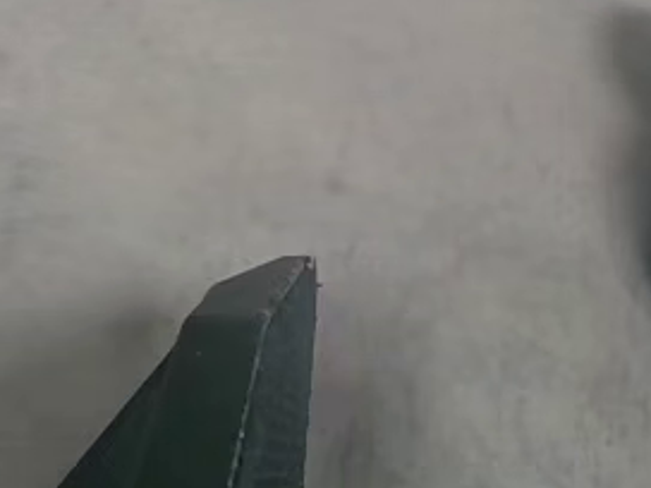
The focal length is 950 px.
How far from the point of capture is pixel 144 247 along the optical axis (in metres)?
0.13

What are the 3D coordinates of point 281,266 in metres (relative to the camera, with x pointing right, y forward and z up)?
(-0.005, 0.113, -0.003)

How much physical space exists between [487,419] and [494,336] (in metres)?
0.02

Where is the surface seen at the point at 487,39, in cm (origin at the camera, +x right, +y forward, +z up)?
(3.5, 20.1, 4.5)

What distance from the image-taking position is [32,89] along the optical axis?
0.14 metres

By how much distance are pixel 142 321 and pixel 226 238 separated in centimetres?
2.0

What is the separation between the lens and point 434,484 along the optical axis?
0.421 ft

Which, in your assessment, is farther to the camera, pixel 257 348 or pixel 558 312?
pixel 558 312

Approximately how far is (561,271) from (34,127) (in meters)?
0.09

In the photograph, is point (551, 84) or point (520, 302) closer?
point (520, 302)

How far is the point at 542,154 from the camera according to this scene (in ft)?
0.61

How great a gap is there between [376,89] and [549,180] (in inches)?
1.51

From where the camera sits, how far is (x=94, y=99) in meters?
0.14

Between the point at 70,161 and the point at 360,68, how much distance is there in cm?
6.4

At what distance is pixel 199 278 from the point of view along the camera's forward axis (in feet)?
0.44

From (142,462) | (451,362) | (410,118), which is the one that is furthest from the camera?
(410,118)

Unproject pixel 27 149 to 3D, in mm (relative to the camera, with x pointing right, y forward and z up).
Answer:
(-41, 132, 13)

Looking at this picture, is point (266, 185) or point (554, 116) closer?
point (266, 185)

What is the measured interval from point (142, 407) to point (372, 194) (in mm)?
88

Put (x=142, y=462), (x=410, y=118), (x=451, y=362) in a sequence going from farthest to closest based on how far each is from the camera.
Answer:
(x=410, y=118) > (x=451, y=362) > (x=142, y=462)

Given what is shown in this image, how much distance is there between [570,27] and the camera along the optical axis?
8.69 inches

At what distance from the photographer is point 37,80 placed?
5.49 inches

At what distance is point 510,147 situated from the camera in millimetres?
183
